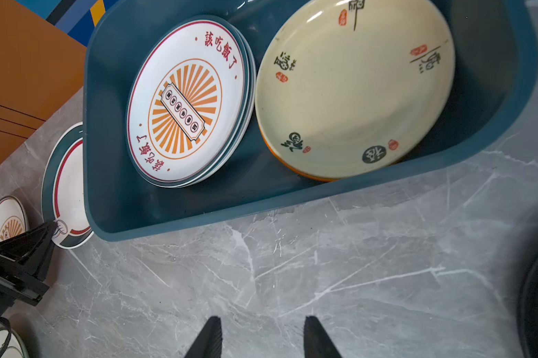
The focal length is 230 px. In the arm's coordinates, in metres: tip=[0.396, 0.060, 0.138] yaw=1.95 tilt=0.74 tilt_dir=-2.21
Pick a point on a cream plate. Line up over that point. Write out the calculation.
Cream plate: at (355, 73)
Spot straight below the gripper: (320, 275)
Error right in the picture ≈ 0.040 m
Error up in the picture ≈ 0.164 m
Picture right, in the arm's axes = (cos(yaw), sin(yaw)) = (cos(1.95), sin(1.95)) = (-0.370, 0.929)
Picture up, in the arm's axes = (-sin(yaw), cos(yaw)) = (-0.929, -0.370)
Move = error right × picture right + error up × picture up = 0.040 × (-0.370, 0.929) + 0.164 × (-0.929, -0.370) = (-0.167, -0.024) m
Goal = tip + move = (0.396, 0.060) + (-0.167, -0.024) = (0.229, 0.036) m
Length of the move = √((-0.167)² + (-0.024)²) = 0.169 m
Lined up already (within 0.02 m)? 0.169 ≥ 0.02, so no
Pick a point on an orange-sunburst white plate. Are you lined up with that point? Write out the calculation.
Orange-sunburst white plate: at (190, 98)
Spot straight below the gripper: (320, 275)
Error right in the picture ≈ -0.130 m
Error up in the picture ≈ 0.176 m
Picture right, in the arm's axes = (cos(yaw), sin(yaw)) = (cos(1.95), sin(1.95)) = (-0.370, 0.929)
Picture up, in the arm's axes = (-sin(yaw), cos(yaw)) = (-0.929, -0.370)
Move = error right × picture right + error up × picture up = -0.130 × (-0.370, 0.929) + 0.176 × (-0.929, -0.370) = (-0.115, -0.186) m
Goal = tip + move = (0.396, 0.060) + (-0.115, -0.186) = (0.281, -0.126) m
Length of the move = √((-0.115)² + (-0.186)²) = 0.219 m
Lined up (within 0.02 m)? 0.219 ≥ 0.02, so no
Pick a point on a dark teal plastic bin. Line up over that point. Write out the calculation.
Dark teal plastic bin: at (133, 209)
Spot straight below the gripper: (320, 275)
Error right in the picture ≈ -0.210 m
Error up in the picture ≈ 0.063 m
Picture right, in the arm's axes = (cos(yaw), sin(yaw)) = (cos(1.95), sin(1.95)) = (-0.370, 0.929)
Picture up, in the arm's axes = (-sin(yaw), cos(yaw)) = (-0.929, -0.370)
Move = error right × picture right + error up × picture up = -0.210 × (-0.370, 0.929) + 0.063 × (-0.929, -0.370) = (0.019, -0.218) m
Goal = tip + move = (0.396, 0.060) + (0.019, -0.218) = (0.415, -0.158) m
Length of the move = √(0.019² + (-0.218)²) = 0.219 m
Lined up already (within 0.02 m)? 0.219 ≥ 0.02, so no
